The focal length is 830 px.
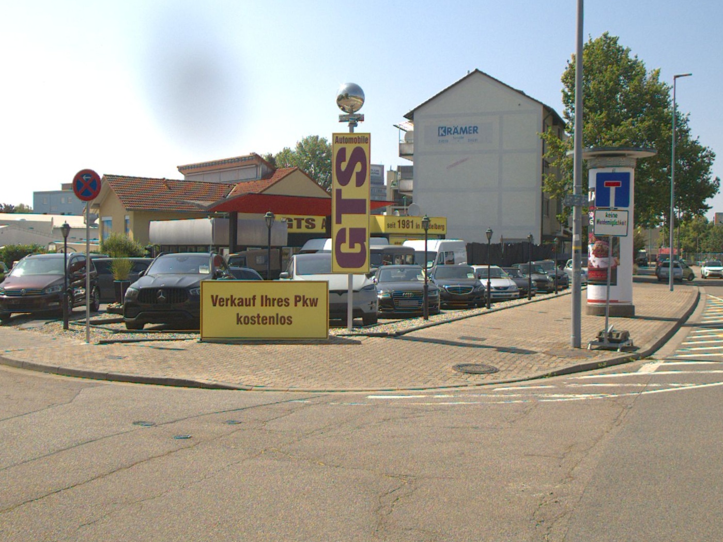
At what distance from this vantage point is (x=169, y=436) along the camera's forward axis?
25.3 feet

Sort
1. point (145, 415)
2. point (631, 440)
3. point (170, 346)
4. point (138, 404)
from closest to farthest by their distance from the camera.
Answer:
point (631, 440)
point (145, 415)
point (138, 404)
point (170, 346)

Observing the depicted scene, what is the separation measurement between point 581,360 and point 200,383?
5975mm

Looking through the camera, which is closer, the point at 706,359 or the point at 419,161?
the point at 706,359

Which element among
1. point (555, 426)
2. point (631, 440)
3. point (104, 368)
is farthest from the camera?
point (104, 368)

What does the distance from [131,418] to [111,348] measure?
21.4 feet

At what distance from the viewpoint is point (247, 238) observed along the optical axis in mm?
42883

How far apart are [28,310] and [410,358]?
459 inches

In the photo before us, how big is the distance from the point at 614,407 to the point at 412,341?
6047 millimetres

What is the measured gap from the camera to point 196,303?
703 inches

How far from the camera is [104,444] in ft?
23.8

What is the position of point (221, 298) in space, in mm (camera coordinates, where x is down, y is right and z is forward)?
(490, -2601, 15493)

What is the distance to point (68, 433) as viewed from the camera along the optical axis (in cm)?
773

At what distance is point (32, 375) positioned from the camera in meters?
12.4

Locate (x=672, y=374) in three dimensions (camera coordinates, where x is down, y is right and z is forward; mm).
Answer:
(1403, 4400, 11920)

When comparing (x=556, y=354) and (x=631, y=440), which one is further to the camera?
(x=556, y=354)

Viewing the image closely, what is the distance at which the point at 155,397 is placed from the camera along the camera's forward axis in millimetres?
10236

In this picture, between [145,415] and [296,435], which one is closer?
[296,435]

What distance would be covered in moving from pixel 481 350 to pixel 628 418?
5.49 metres

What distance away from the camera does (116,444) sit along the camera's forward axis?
285 inches

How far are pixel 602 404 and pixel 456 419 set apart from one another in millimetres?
2024

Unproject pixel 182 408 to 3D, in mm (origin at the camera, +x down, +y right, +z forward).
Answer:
(1468, -2005, 9306)

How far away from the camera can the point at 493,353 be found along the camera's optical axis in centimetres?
1389
